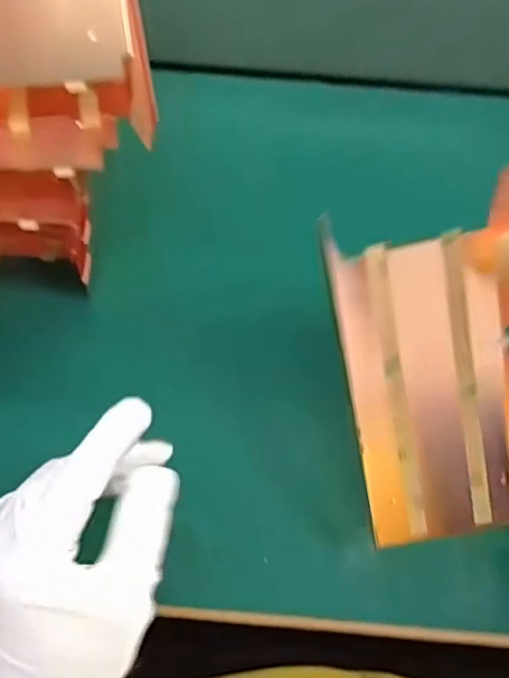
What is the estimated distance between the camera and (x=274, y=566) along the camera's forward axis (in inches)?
12.38

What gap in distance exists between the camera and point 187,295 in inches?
16.52

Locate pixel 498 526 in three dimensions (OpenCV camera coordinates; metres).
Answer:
(0.120, 0.096, 0.326)

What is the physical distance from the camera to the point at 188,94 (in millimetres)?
451

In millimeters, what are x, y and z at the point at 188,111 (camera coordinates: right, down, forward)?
(-48, -156, 450)

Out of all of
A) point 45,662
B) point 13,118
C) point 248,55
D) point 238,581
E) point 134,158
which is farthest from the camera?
point 248,55

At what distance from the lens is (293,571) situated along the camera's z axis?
31.6 cm

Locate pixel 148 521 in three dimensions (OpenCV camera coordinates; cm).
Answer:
(-4.2, 7.2, 23.5)

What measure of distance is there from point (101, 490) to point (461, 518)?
0.186 metres

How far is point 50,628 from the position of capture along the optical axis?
0.214m

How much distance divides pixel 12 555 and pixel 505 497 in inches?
9.33

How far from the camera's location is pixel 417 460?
316 mm

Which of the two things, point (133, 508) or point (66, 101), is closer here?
point (133, 508)

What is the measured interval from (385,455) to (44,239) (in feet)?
0.737

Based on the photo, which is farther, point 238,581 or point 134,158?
point 134,158

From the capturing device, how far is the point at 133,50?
0.920 ft

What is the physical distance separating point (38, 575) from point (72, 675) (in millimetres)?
45

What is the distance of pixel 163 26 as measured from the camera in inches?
20.11

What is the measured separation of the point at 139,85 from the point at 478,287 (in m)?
0.176

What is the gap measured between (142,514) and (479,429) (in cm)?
17.2

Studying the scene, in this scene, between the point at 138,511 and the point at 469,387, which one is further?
the point at 469,387

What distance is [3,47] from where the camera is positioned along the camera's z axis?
0.274 meters

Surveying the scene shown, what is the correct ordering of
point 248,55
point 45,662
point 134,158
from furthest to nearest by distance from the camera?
point 248,55 > point 134,158 > point 45,662
